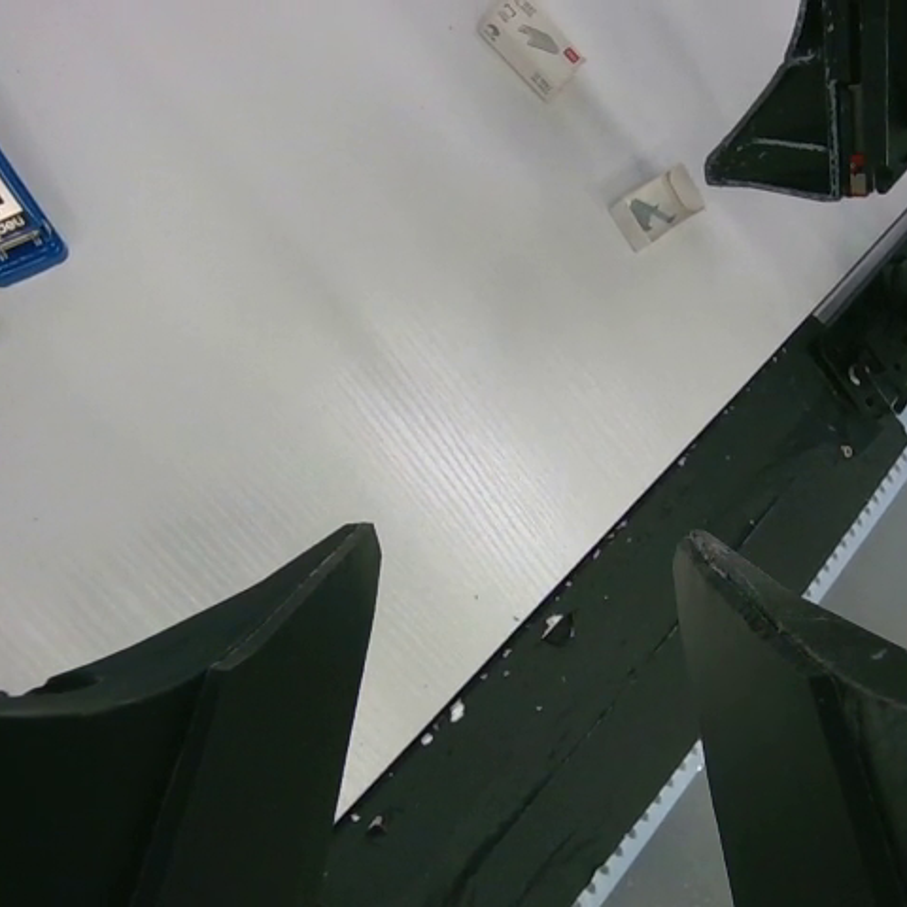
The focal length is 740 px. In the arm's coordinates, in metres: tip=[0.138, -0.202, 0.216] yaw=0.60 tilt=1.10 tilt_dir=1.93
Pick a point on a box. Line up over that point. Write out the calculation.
Box: pixel (514, 42)
Spot straight below the gripper: (334, 570)
Gap right in the picture ≈ 0.078 m
Gap up in the picture ≈ 0.279 m
Picture right, in the arm's axes = (cos(yaw), sin(yaw)) = (cos(0.60), sin(0.60)) = (0.825, 0.565)
Picture up, in the arm's axes = (-sin(yaw), cos(yaw)) = (-0.565, 0.825)
Move = gap right × picture right + gap up × picture up = 0.078 × (0.825, 0.565) + 0.279 × (-0.565, 0.825) = (-0.093, 0.274) m
New position = tip + move = (0.138, -0.202) + (-0.093, 0.274) = (0.045, 0.072) m
Distance to move = √((-0.093)² + 0.274²) = 0.289 m
Lined up already (within 0.02 m)? 0.289 ≥ 0.02, so no
